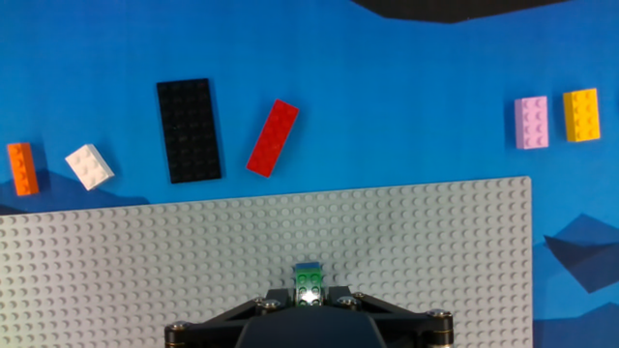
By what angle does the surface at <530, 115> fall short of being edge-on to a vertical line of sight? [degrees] ~87°
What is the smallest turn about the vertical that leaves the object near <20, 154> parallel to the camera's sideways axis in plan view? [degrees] ~81°
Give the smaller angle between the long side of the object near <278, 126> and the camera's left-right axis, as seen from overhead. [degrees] ~66°
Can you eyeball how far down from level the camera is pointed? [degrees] ~85°
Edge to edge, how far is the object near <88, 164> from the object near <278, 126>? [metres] ~0.08 m
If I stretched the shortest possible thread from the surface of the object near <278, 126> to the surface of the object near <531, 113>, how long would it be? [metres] ~0.14 m
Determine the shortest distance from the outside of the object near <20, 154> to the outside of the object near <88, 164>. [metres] ~0.02 m
